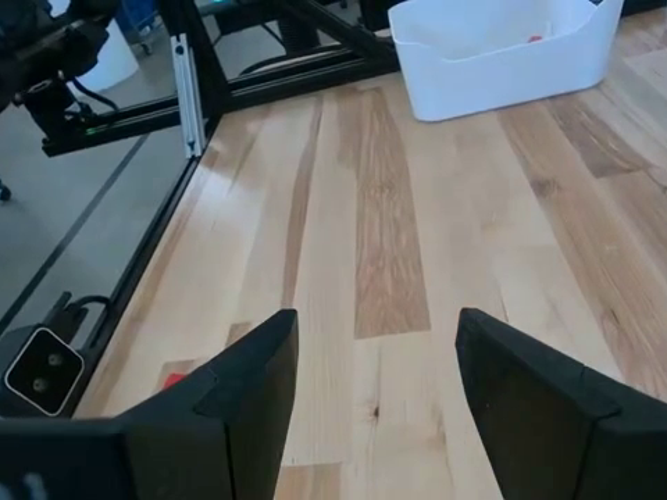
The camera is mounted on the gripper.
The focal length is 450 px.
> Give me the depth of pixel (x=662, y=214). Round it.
0.28 metres
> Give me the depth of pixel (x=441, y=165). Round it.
0.39 metres
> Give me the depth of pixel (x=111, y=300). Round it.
0.36 metres
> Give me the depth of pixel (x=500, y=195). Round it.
0.34 metres
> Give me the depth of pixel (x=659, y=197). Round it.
0.30 metres
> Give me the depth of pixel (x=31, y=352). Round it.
0.27 metres
